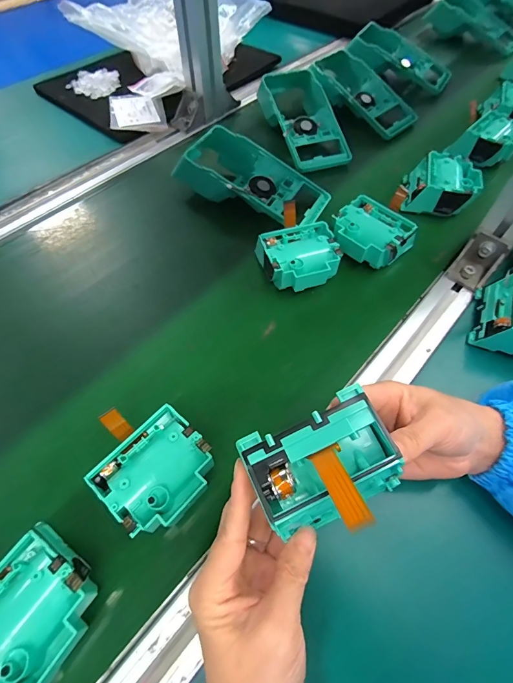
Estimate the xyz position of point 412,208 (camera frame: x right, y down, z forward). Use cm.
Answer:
(19.3, -16.5, 44.3)

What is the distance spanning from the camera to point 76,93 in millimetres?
577

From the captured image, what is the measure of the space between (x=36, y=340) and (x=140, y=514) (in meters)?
0.596

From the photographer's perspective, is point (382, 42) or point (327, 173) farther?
point (382, 42)

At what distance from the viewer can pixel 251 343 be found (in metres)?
0.350

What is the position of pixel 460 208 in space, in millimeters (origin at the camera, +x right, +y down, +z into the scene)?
(245, -160, 431)

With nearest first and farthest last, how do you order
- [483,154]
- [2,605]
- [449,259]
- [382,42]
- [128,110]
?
[2,605] → [449,259] → [483,154] → [128,110] → [382,42]

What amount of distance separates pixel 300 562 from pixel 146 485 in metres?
0.112

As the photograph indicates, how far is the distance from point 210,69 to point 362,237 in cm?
34.7

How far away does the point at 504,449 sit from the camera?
0.794ft

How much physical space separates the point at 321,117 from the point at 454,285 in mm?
322

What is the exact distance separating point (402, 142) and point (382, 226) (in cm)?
25.3

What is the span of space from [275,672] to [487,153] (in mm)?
598

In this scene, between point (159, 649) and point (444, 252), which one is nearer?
point (159, 649)

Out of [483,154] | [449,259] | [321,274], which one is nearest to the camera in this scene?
[321,274]

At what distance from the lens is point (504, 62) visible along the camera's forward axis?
715 millimetres

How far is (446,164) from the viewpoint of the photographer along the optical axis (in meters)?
0.441

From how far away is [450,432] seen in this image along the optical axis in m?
0.217

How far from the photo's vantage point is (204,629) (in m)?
0.181

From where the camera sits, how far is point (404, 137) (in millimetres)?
547

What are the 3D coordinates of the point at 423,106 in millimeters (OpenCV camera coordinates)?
(300, -424, 645)

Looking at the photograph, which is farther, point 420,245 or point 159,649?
point 420,245

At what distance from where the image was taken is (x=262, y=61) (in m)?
0.649
